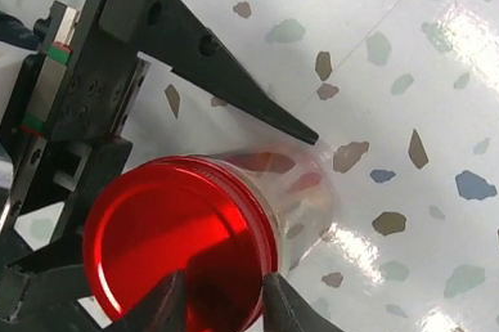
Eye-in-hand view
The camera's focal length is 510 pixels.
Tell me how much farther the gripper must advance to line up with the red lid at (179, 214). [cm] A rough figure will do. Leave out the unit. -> 2
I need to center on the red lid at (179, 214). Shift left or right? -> left
